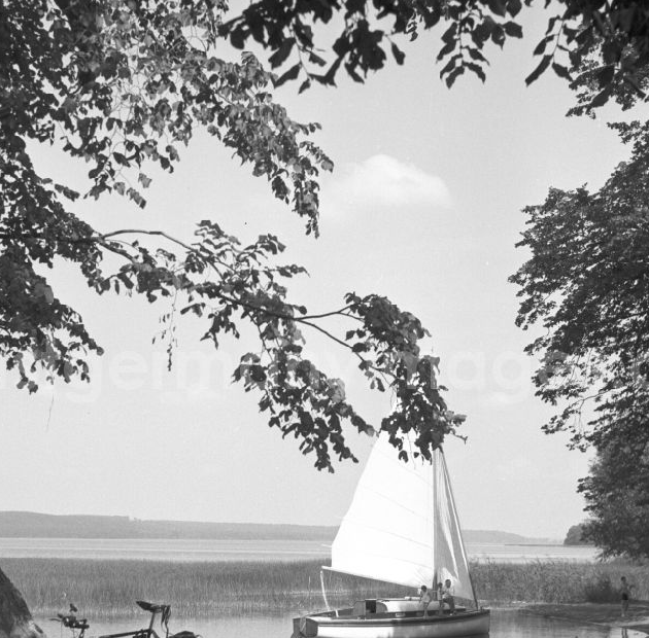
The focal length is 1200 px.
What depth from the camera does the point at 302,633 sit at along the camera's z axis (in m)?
33.0

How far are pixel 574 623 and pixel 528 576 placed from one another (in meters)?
13.3

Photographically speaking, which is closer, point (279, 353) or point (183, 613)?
point (279, 353)

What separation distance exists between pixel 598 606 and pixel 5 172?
37.7m

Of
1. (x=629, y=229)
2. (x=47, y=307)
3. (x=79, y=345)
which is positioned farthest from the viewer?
(x=629, y=229)

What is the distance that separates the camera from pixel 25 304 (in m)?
9.26

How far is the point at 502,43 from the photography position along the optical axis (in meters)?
5.89

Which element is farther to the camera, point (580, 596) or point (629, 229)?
point (580, 596)

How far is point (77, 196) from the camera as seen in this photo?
12.4m

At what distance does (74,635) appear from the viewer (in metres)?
27.0

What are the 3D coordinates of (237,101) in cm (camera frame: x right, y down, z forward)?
(-84, -209, 1168)

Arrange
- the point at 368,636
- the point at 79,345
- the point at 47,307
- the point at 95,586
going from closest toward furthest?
the point at 47,307, the point at 79,345, the point at 368,636, the point at 95,586

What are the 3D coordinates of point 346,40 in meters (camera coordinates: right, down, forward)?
(0.09, -1.17, 5.14)

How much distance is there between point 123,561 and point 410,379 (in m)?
69.7

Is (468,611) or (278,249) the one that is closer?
(278,249)

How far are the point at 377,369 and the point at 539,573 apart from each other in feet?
149

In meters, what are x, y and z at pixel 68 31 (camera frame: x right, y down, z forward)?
(-2.24, -2.51, 10.62)

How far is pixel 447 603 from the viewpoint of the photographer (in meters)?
37.0

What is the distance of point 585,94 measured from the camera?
23.7m

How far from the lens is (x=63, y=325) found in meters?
10.9

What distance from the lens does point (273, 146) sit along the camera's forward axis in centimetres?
1177

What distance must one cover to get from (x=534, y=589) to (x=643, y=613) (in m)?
10.5

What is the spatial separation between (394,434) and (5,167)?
4.63 m
